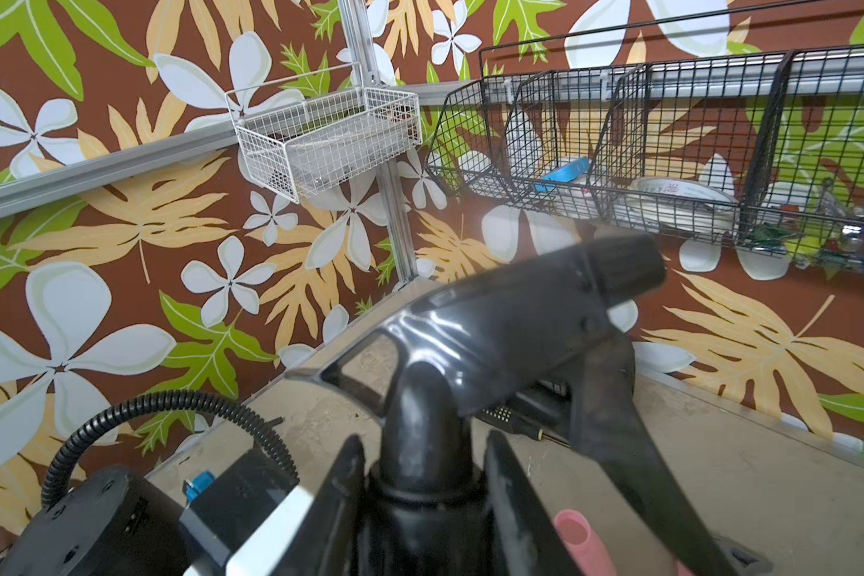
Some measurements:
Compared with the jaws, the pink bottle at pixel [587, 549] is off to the right.
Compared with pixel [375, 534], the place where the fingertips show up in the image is higher.
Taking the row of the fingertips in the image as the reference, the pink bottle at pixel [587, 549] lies below it.
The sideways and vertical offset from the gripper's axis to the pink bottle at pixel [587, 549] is 12.2 cm right and 22.6 cm down.
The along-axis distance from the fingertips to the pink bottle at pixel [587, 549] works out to 9.1 cm.
